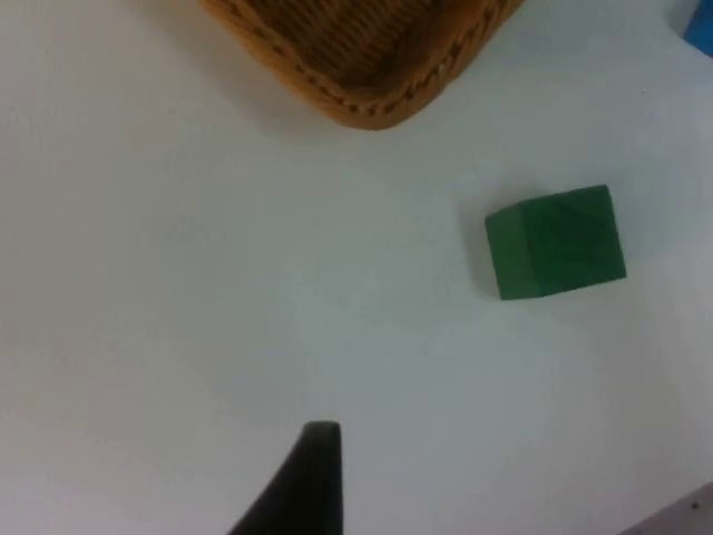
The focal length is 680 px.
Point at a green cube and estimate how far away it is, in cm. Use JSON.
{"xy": [554, 241], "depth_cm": 33.8}
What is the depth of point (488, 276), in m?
0.382
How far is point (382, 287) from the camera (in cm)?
37.1
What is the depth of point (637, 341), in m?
0.394
